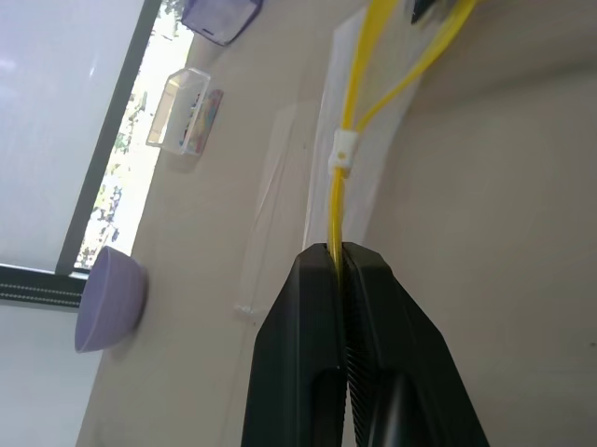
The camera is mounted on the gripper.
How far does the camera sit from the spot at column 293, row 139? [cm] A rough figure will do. 26 cm.
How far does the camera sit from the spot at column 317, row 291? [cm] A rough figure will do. 7 cm.
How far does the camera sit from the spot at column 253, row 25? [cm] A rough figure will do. 39 cm.
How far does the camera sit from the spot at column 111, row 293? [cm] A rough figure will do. 40 cm.
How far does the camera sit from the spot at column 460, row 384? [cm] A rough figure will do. 6 cm.
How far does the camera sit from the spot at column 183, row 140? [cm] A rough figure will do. 43 cm.
